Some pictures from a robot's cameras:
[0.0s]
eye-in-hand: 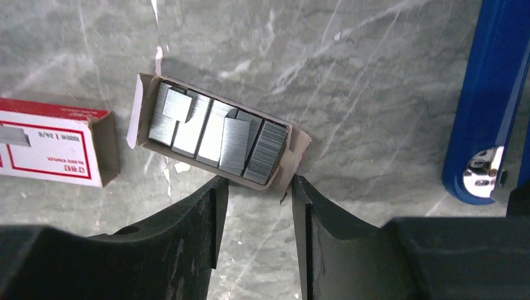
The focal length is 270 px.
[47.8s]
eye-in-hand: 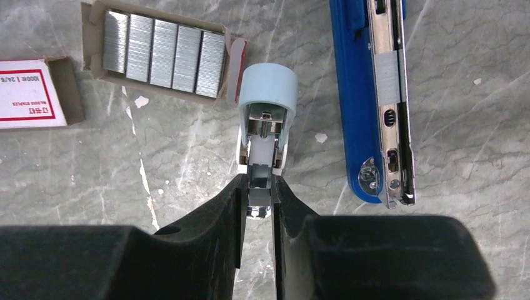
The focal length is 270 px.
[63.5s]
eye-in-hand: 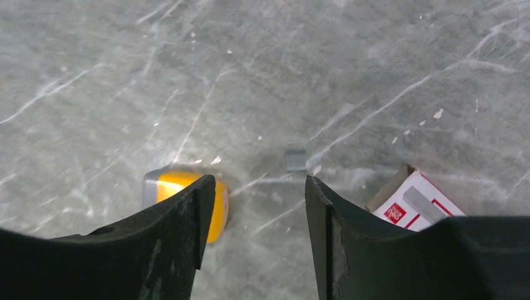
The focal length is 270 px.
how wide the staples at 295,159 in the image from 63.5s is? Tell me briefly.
1.4 cm wide.
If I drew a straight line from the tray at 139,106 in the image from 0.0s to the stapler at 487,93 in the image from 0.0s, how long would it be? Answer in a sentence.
They're about 16.0 cm apart.
